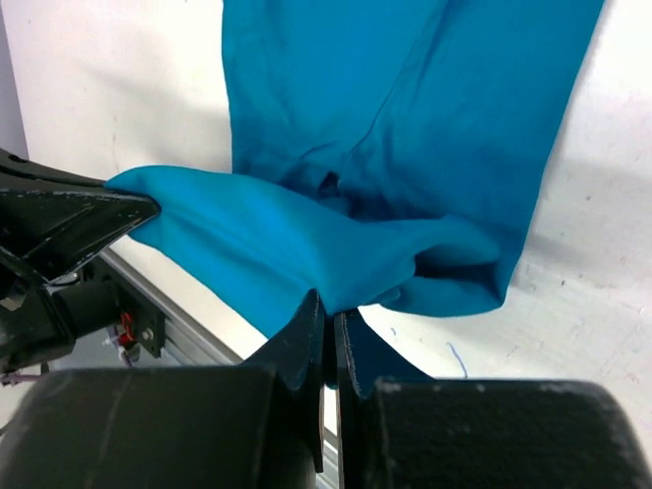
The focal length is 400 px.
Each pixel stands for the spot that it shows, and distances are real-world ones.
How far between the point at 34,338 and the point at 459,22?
46.7cm

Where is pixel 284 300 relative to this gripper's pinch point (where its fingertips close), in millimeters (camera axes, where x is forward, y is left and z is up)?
(20, 20, -3)

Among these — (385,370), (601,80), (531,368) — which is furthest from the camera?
(531,368)

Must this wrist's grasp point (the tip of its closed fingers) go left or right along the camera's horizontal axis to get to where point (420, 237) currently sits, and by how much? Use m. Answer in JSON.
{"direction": "right", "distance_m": 0.038}

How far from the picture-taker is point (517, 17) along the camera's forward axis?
6.42 inches

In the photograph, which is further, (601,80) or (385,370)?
(601,80)

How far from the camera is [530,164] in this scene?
180mm

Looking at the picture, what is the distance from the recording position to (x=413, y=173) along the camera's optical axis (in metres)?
0.215

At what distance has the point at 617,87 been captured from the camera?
15.7 cm

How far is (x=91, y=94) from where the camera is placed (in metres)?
0.414

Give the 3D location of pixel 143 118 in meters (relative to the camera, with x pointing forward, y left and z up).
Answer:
(0.368, 0.177, 0.122)

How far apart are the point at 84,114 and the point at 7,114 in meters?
0.227

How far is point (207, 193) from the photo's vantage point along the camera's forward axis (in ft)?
0.673

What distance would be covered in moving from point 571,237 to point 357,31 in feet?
0.487

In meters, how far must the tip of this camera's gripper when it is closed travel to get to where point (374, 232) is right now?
0.034

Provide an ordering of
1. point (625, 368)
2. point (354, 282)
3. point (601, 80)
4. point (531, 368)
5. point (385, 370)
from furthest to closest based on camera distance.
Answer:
point (531, 368) > point (625, 368) > point (601, 80) > point (354, 282) > point (385, 370)

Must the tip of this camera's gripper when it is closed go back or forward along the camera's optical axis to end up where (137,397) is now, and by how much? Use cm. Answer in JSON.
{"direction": "back", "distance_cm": 11.7}

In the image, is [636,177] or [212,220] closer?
[636,177]

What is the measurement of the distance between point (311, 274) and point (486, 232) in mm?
102

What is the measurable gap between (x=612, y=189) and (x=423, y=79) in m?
0.098

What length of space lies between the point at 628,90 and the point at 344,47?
134 millimetres

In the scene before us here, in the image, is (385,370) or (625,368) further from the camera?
(625,368)

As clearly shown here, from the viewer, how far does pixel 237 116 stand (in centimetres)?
28.3

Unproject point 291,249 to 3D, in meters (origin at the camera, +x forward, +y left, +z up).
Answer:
(0.153, 0.016, 0.001)

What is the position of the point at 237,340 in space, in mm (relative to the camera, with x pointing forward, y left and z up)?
(380, 91, -85)

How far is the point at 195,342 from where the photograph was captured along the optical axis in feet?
1.409

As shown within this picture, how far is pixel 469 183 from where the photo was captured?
199 millimetres
